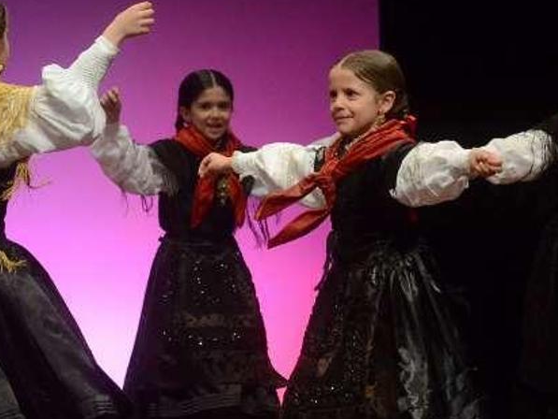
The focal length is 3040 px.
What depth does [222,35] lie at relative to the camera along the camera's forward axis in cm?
1104

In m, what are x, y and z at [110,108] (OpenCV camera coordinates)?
(-0.48, -0.29, 8.74)

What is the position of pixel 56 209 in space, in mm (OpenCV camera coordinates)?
(-803, -2, 10996)

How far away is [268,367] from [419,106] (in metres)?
1.56

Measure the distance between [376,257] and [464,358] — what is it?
1.13 feet

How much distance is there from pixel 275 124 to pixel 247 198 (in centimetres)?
176

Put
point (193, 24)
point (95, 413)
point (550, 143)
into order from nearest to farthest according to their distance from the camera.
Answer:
point (95, 413)
point (550, 143)
point (193, 24)

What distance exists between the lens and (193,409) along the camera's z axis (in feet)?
30.0

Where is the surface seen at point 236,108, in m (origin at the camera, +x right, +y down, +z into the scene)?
(-0.16, -0.37, 11.09)

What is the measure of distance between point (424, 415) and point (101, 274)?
387cm

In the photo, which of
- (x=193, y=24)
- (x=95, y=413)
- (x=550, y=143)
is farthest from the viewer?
(x=193, y=24)

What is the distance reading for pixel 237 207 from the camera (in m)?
9.35

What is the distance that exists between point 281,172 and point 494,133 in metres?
2.00

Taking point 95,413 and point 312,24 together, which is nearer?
point 95,413

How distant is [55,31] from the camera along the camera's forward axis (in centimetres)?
1094

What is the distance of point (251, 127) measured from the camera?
1112 centimetres

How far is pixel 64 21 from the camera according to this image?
10.9 metres

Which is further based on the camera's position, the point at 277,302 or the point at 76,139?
the point at 277,302

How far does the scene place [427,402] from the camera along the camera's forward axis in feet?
24.1

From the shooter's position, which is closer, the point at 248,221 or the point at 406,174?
the point at 406,174

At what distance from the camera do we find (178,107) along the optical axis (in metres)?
10.0

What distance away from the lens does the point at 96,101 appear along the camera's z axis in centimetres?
728

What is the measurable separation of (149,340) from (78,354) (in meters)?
2.08
